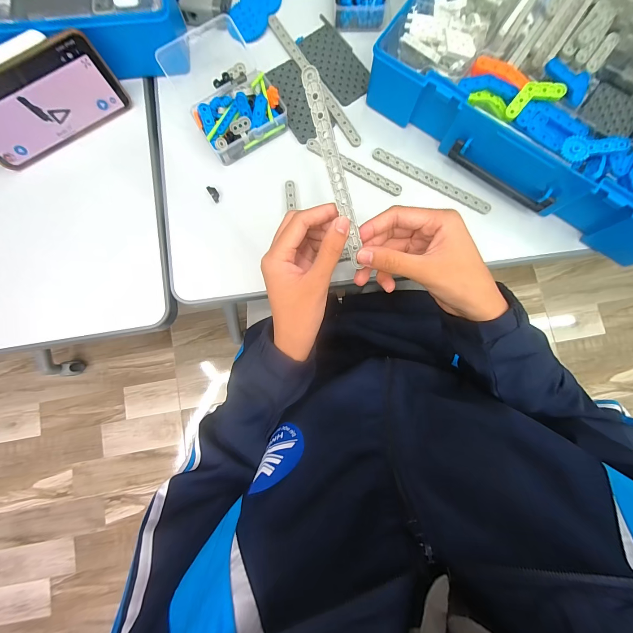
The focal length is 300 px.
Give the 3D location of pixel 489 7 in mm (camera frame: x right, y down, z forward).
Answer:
(189, -337, 322)

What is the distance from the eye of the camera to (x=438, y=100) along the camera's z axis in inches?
11.82

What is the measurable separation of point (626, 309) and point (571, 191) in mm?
993

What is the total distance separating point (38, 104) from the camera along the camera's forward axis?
1.030 ft

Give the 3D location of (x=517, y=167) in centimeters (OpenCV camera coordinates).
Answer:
(20.8, -15.4, 30.6)

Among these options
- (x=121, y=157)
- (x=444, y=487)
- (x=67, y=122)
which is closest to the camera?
(x=444, y=487)

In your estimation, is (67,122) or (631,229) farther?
(67,122)

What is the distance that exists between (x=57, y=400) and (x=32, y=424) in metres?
0.096

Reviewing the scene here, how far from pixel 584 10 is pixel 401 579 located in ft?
1.723

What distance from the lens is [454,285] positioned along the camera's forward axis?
0.235 meters

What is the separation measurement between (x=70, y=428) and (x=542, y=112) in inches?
50.39

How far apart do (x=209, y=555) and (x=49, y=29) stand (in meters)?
0.503

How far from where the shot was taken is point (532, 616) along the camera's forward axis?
126 millimetres

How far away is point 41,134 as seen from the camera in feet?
1.090

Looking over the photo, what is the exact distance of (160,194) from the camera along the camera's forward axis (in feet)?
1.137

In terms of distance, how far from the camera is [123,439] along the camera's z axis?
900mm

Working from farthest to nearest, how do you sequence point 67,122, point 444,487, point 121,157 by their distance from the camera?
point 121,157 → point 67,122 → point 444,487

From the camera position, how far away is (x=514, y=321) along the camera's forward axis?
0.256 m

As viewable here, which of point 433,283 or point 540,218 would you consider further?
point 540,218

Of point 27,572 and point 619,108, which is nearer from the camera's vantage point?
point 619,108

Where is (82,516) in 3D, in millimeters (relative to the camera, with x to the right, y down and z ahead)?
(-699, 597, 882)

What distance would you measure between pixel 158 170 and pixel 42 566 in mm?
1169

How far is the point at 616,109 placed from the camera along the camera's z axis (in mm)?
294
